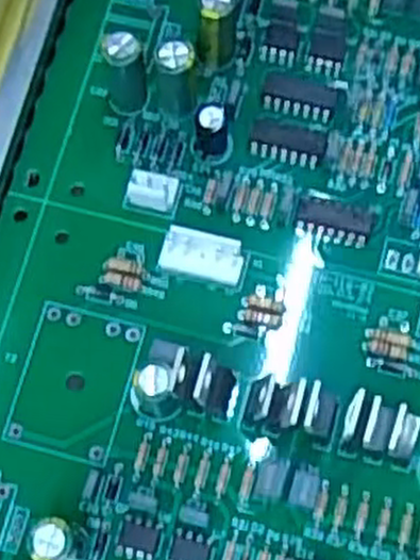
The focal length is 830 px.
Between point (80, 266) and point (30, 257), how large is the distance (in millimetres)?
13

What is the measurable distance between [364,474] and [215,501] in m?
0.035

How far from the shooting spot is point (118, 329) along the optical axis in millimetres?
203

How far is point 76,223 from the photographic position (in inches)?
8.39

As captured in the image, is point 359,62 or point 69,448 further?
point 359,62

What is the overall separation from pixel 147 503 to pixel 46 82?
4.56 inches

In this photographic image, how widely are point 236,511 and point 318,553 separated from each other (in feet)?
0.068

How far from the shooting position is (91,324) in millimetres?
203

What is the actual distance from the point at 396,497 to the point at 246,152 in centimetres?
9.3

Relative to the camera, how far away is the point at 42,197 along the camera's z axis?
0.215 m

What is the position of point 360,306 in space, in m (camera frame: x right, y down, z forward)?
(0.036, 0.007, 0.205)

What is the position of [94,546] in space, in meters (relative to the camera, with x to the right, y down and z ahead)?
(-0.027, 0.061, 0.184)

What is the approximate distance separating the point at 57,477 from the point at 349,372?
7.4 centimetres

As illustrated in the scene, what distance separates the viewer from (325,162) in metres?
0.217

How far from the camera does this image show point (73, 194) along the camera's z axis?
0.216m

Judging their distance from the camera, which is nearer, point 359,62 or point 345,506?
point 345,506

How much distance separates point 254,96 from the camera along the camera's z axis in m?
0.222

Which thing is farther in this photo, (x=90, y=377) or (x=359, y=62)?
(x=359, y=62)

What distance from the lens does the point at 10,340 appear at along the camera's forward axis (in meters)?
0.202

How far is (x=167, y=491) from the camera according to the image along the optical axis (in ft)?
0.615

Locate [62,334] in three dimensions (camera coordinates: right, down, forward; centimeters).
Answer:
(-3.6, 1.3, 20.3)
